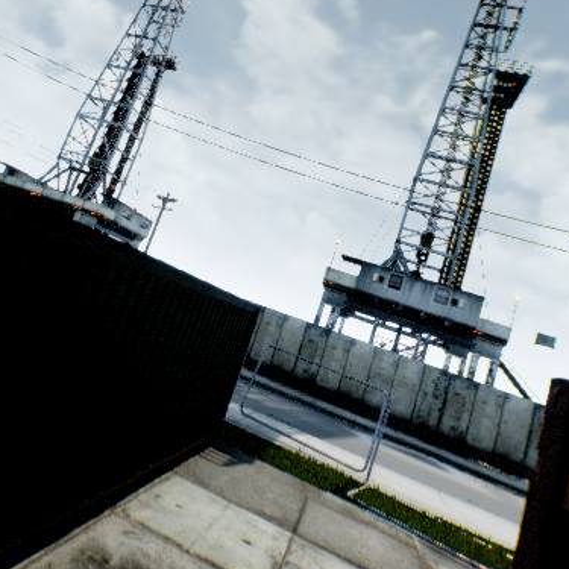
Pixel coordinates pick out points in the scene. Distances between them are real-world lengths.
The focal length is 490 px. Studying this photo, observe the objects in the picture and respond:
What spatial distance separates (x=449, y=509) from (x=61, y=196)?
37548 millimetres

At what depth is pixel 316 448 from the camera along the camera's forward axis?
14361 mm

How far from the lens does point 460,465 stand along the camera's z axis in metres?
22.3

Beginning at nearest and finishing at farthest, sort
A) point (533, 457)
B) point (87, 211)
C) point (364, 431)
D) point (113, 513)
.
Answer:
1. point (113, 513)
2. point (364, 431)
3. point (533, 457)
4. point (87, 211)

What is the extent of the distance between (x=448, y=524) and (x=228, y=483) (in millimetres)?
6043

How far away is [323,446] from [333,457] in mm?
1860

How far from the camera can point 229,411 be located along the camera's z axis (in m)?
14.6

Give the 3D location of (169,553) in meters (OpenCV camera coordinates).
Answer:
(-1.34, 2.96, 5.92)

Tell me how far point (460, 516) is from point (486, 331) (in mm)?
18845

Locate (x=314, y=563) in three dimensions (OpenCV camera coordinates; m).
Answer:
(0.34, 3.64, 7.25)

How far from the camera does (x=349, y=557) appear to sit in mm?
7946

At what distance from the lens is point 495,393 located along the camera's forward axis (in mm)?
25258

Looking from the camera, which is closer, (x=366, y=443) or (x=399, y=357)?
(x=366, y=443)

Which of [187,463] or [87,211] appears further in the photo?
[87,211]

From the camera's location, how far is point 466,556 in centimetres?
1062

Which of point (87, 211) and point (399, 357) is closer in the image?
point (399, 357)

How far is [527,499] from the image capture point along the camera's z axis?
2.74m

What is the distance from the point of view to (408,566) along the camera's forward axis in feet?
28.1

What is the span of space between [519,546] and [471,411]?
24.3m

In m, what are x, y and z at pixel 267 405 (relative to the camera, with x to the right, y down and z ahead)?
(-0.76, 4.43, 19.40)

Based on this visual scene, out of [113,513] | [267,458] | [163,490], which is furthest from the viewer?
[267,458]

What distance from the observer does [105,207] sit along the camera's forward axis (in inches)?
1536

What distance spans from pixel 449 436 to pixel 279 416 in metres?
10.9
